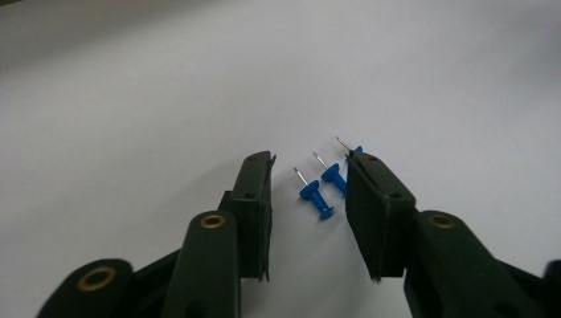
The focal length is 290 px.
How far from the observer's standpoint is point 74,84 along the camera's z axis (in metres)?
0.131

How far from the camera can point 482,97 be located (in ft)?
0.494

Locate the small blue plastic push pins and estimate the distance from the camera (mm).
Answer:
(318, 196), 112 mm

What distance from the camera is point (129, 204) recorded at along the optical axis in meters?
0.105

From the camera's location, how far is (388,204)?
0.221ft

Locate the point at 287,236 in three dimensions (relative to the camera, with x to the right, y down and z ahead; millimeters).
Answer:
(3, 28, 104)

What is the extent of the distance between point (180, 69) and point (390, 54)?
0.376 ft

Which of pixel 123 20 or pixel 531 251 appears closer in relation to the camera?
pixel 531 251

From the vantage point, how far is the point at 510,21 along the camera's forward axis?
7.47 inches

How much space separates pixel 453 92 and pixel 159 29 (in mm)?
161

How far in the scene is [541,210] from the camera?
11.9 centimetres

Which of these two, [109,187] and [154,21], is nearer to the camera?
[109,187]

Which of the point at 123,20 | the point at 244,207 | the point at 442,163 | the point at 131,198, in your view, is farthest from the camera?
the point at 123,20

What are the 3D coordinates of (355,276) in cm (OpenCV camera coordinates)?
(2.7, 4.1, 10.0)

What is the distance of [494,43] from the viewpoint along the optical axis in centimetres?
17.6

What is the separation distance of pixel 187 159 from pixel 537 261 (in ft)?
0.463

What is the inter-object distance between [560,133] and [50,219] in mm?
228

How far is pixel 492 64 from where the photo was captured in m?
0.166
